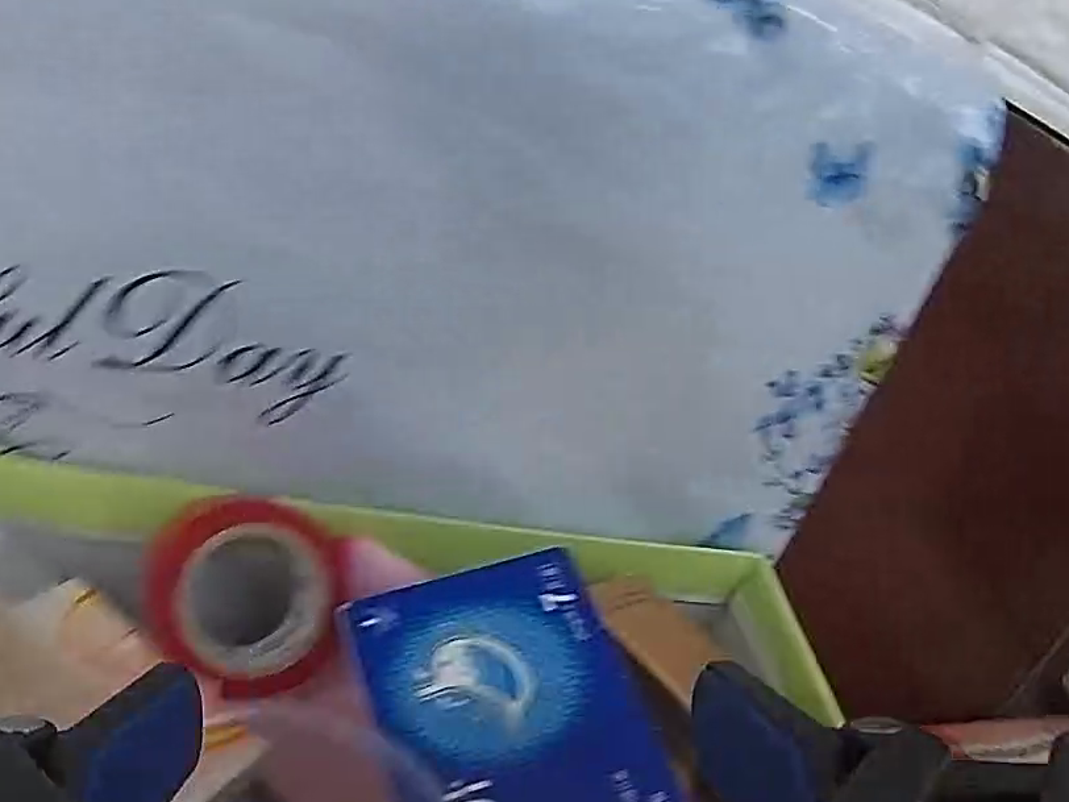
Tell me the width of the red tape roll in the real world.
=> roughly 4.6 cm
how far away is the red tape roll from the camera in this shot
=> roughly 22.2 cm
Tell me how far it is between the blue carton @ (491, 673) and the red tape roll @ (242, 578).
=> roughly 6.2 cm
